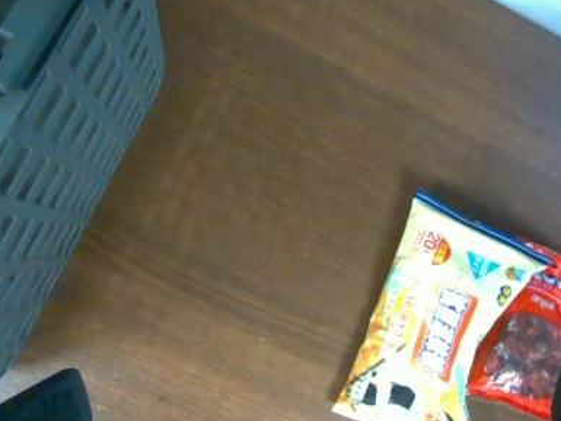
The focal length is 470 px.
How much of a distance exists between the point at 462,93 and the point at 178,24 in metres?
0.299

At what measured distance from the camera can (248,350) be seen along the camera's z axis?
1.467 feet

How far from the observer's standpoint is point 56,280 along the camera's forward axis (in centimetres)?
44.1

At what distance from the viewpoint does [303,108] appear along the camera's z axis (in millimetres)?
479

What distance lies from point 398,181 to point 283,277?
15.1 cm

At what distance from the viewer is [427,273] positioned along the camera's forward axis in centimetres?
42.4

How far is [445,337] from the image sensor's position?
414 mm

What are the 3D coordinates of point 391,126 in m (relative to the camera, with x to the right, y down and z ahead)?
(0.114, -0.086, 0.479)

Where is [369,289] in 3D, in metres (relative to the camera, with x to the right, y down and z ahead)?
(0.088, 0.077, 0.458)

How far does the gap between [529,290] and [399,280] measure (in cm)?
12.7

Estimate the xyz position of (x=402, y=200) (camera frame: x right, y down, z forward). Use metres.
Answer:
(0.124, -0.010, 0.470)

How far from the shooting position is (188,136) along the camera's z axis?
0.471m

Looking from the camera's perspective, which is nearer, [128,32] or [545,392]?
[128,32]

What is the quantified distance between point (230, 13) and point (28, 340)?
1.194ft

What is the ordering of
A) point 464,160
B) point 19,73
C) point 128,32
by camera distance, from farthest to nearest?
point 464,160 → point 128,32 → point 19,73

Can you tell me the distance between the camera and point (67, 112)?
0.286 metres

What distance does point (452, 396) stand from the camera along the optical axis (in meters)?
0.409

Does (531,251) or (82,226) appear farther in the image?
(82,226)

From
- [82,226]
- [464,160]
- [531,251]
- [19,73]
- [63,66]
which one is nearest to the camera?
[19,73]

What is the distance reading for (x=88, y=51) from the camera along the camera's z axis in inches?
10.63

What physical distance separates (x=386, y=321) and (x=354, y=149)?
0.565 ft

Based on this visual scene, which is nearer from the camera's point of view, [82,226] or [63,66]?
[63,66]

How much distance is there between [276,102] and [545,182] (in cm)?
29.5
